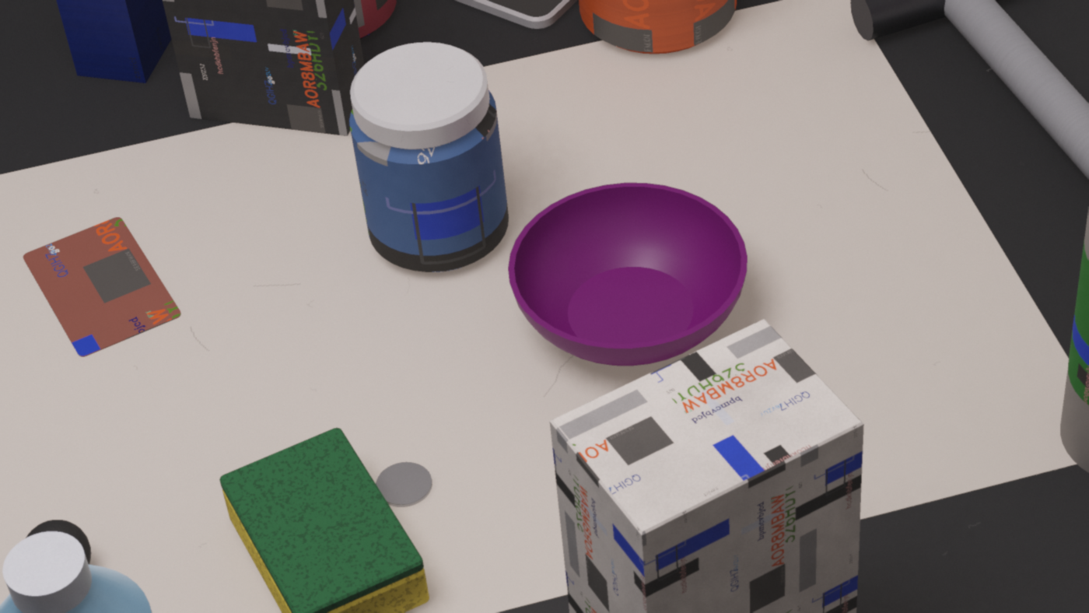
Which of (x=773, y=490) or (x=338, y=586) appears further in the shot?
(x=338, y=586)

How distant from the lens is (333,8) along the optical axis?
115.2 cm

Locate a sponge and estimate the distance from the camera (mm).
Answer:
(323, 531), 971 mm

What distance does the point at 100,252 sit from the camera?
114.9 centimetres

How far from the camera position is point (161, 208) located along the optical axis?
1.17 m

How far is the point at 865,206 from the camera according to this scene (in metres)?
1.13

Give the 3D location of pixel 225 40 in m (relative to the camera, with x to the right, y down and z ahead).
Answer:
(-0.165, -0.137, 1.174)

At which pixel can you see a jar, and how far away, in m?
[428, 157], 1.064 m

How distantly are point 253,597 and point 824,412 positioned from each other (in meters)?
0.30

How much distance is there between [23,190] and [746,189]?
0.38 m

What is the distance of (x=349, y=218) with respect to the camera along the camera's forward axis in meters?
1.16

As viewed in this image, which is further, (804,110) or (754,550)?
(804,110)

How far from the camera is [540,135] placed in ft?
3.90

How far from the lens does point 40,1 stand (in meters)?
1.31

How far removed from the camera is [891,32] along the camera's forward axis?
1.22 metres

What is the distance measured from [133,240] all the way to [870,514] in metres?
0.41

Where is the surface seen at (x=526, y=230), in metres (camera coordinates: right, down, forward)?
(-0.008, -0.036, 1.086)

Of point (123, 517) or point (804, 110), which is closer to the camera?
point (123, 517)

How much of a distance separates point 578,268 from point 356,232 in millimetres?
120
